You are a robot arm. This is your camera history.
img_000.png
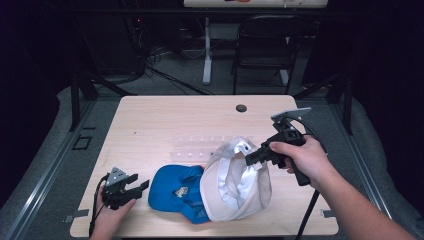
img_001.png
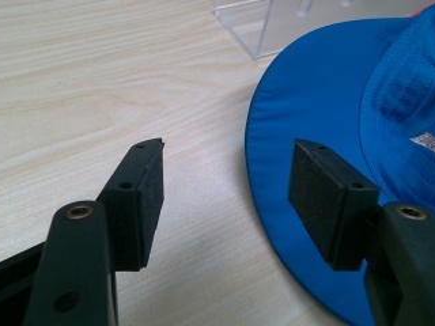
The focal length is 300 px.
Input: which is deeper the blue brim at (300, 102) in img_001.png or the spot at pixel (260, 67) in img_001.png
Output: spot at pixel (260, 67) in img_001.png
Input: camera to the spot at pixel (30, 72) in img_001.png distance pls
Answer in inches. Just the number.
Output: 6.9
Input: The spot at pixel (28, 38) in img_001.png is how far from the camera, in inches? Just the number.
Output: 7.6
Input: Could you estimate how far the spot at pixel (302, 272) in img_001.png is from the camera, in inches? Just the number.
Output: 5.0
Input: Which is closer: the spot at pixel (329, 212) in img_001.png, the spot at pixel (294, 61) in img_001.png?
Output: spot at pixel (329, 212) in img_001.png
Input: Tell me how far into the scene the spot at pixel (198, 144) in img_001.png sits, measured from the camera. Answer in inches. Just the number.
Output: 6.4
